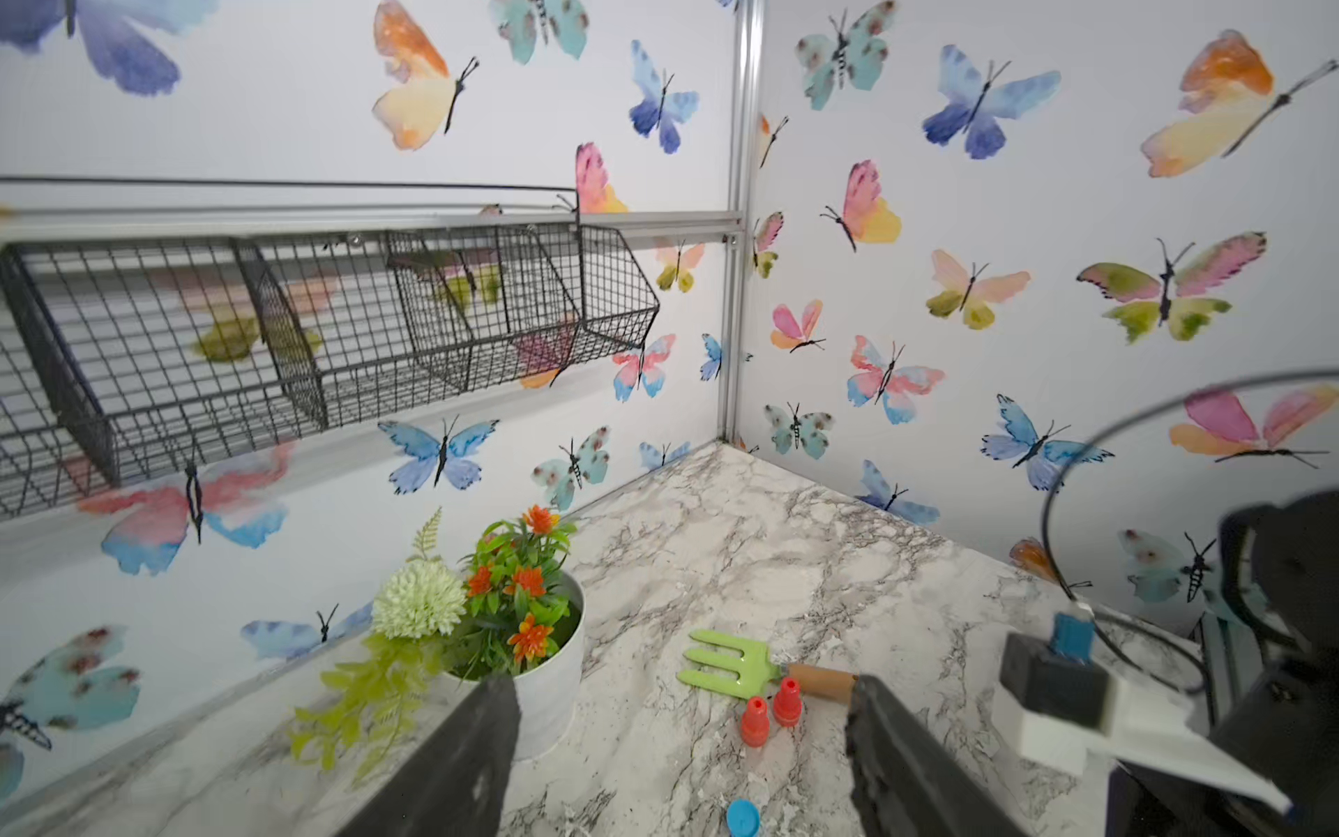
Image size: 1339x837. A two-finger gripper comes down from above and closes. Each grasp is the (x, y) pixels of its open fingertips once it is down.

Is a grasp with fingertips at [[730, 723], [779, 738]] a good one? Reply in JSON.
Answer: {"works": true}

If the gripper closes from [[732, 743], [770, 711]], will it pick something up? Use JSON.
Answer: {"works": true}

